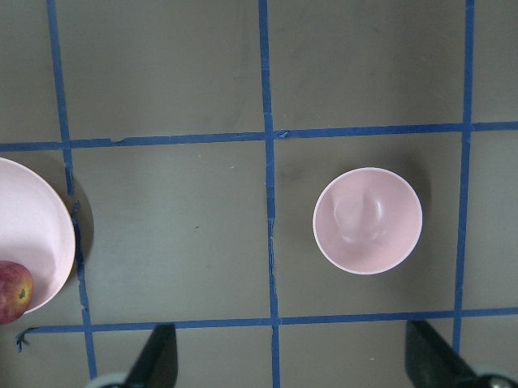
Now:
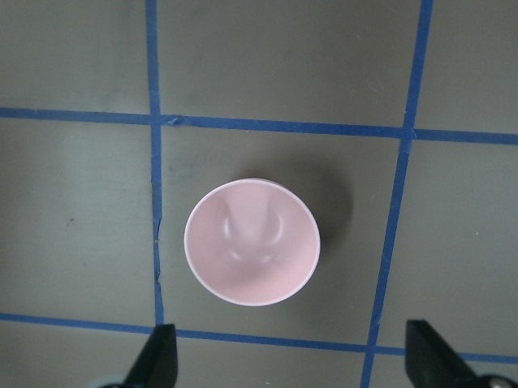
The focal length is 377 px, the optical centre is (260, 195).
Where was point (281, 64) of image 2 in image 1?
[366, 83]
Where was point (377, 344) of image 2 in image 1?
[463, 308]
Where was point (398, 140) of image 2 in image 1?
[460, 133]
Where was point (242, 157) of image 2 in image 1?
[340, 158]
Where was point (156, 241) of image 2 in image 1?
[270, 238]
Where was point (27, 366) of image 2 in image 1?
hidden
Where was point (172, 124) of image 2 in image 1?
[283, 138]
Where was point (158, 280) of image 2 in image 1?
[272, 273]
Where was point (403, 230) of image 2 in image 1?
[472, 204]
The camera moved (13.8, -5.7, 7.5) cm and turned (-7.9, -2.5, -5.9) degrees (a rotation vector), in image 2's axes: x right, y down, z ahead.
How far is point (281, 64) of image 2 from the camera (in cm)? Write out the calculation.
Same point in image 1: (366, 83)
Lens distortion: small
With the camera's turn undone = (366, 83) rotated by (7.9, 2.5, 5.9) degrees = (404, 35)
Shift in x = 404 − 281 = 123 px
Pixels from centre = 404 − 260 = 144 px
Depth = (focal length × move right − pixels from centre × move ahead) / shift = (377 × 13.8 − 144 × 7.5) / 123 = (5202.6 − 1080) / 123 = 4122.6 / 123 = 33.5 cm
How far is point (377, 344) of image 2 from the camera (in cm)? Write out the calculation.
Same point in image 1: (463, 308)
Lens distortion: small
With the camera's turn undone = (463, 308) rotated by (7.9, 2.5, 5.9) degrees = (467, 276)
Shift in x = 467 − 377 = 90 px
Pixels from centre = 467 − 260 = 207 px
Depth = (focal length × move right − pixels from centre × move ahead) / shift = (377 × 13.8 − 207 × 7.5) / 90 = (5202.6 − 1552.5) / 90 = 3650.1 / 90 = 40.6 cm
